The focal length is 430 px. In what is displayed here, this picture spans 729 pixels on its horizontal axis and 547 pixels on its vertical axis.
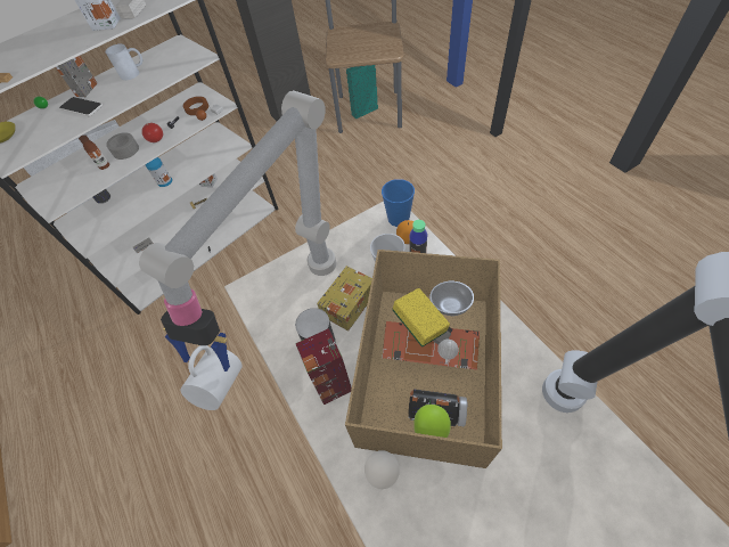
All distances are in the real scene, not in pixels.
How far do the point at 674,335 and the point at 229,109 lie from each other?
1.80m

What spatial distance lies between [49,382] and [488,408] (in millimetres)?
1979

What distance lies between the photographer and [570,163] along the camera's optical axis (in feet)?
7.91

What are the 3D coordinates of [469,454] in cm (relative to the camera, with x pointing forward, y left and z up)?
(75.2, -18.6, -31.8)

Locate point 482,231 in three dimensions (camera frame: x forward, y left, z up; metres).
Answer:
(2.187, -0.605, 0.213)

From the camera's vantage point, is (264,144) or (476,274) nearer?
(264,144)

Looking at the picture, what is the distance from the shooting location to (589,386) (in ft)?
2.51

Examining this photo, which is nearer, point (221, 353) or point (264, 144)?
point (264, 144)

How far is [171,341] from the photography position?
814mm

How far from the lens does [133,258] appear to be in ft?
6.51

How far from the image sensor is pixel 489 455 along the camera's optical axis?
0.73 m

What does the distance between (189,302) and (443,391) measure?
0.54m

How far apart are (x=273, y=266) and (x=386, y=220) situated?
1.109 feet

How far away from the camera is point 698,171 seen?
2299mm

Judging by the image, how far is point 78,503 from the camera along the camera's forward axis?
63.52 inches

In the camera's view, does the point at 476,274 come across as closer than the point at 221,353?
No

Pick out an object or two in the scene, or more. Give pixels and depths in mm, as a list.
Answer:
- cup (398, 194): 1175 mm
- mug (210, 378): 849 mm
- box (325, 366): 781 mm
- jar (440, 400): 844 mm

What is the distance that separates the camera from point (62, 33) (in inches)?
56.00
